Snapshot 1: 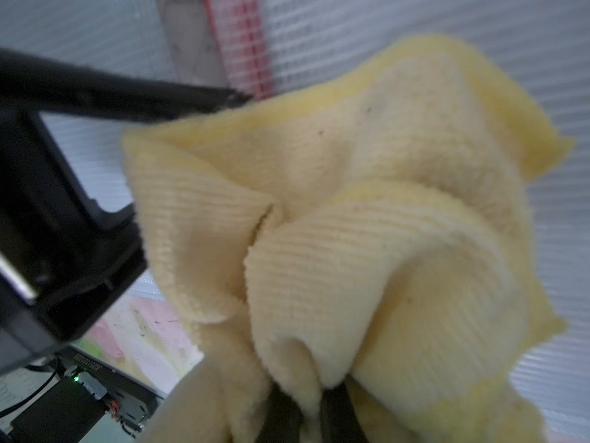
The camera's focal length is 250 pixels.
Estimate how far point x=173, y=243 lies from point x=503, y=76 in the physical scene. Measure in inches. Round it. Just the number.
4
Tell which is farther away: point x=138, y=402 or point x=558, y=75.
point x=138, y=402
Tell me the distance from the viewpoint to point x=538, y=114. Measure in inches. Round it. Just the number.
2
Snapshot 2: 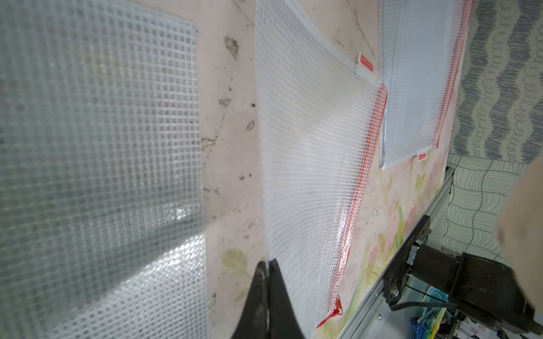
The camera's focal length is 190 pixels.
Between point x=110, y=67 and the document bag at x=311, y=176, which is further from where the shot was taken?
document bag at x=311, y=176
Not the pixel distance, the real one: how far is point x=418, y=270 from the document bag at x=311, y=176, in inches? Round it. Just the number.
14
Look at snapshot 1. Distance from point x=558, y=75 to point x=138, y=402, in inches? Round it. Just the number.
15
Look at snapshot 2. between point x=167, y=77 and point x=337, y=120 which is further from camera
point x=337, y=120
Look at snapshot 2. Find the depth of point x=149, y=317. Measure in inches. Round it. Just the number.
4
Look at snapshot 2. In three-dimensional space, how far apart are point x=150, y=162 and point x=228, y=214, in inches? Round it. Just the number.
2
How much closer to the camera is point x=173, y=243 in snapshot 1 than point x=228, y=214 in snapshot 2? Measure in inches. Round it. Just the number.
2
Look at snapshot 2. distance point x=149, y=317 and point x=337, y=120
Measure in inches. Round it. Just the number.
7
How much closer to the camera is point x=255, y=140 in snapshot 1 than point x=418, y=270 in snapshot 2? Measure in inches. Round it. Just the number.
11
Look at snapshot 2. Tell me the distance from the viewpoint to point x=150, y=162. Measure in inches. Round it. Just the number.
3
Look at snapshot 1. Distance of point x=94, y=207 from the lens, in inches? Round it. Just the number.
3
